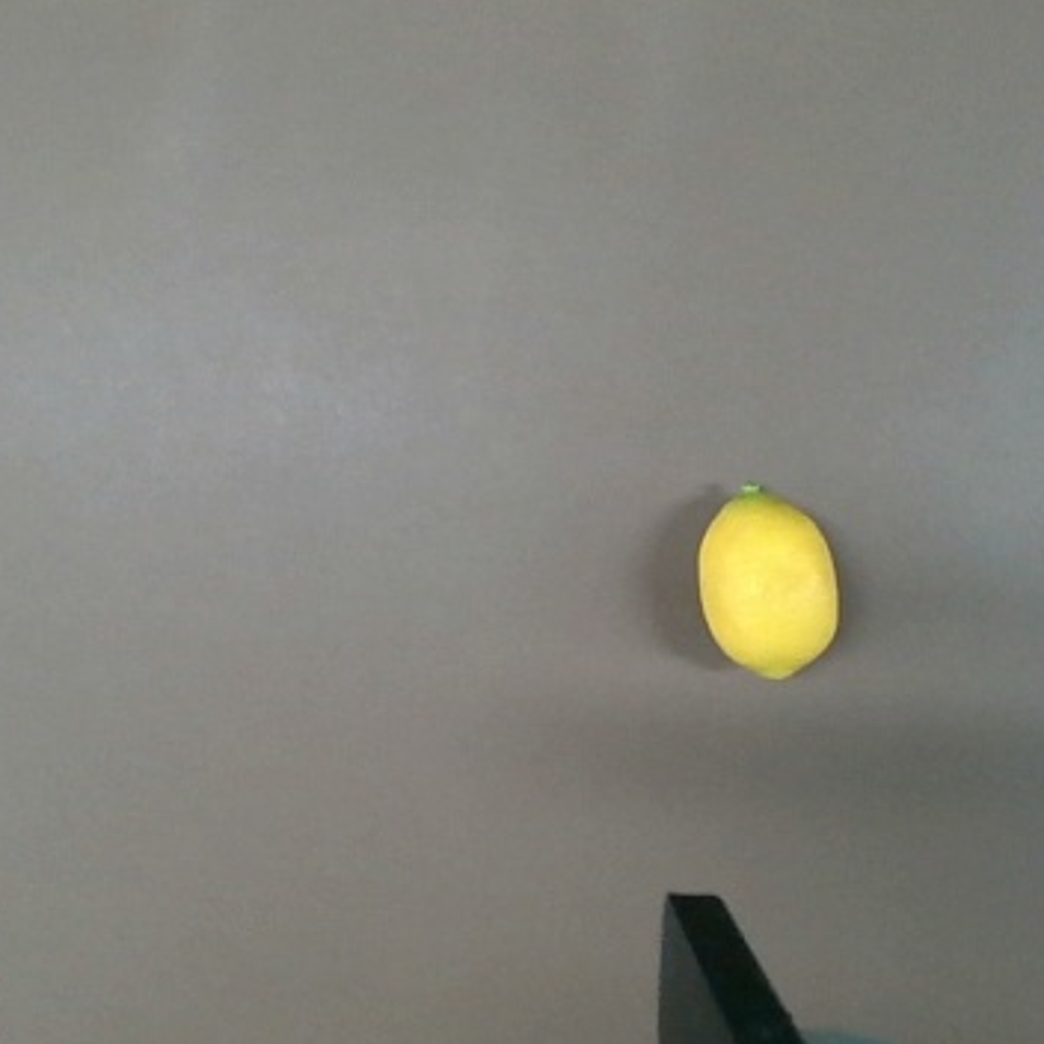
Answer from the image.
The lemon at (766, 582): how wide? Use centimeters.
approx. 6.5 cm

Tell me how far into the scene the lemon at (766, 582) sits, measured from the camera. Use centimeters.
approx. 52.9 cm

